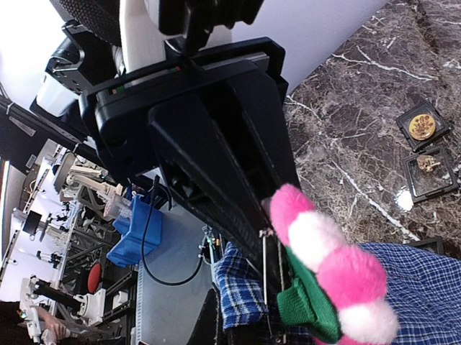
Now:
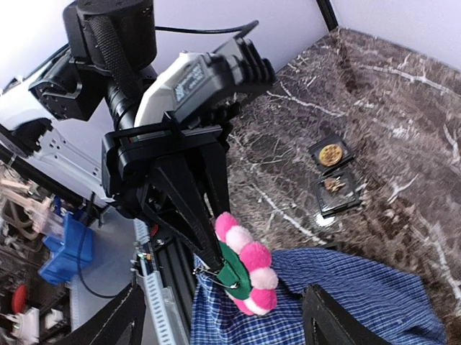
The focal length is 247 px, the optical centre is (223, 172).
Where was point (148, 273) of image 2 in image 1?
[215, 260]
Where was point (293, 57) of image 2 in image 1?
[367, 18]
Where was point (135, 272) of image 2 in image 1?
[202, 259]
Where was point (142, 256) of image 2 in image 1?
[210, 241]
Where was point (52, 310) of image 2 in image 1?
[119, 292]
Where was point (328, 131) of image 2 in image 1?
[417, 98]
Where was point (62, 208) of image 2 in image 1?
[132, 191]
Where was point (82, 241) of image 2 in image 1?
[147, 225]
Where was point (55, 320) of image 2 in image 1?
[119, 302]
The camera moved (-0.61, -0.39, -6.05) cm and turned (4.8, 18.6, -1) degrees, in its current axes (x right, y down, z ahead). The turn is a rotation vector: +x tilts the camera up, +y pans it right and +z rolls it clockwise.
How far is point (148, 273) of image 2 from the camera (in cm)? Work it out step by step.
Match in image 1: (215, 260)
Lens distortion: too large to triangulate
Estimated depth ≈ 52.2 cm
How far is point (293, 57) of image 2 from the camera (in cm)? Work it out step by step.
Match in image 1: (367, 18)
Lens distortion: too large to triangulate
Estimated depth ≈ 66.1 cm
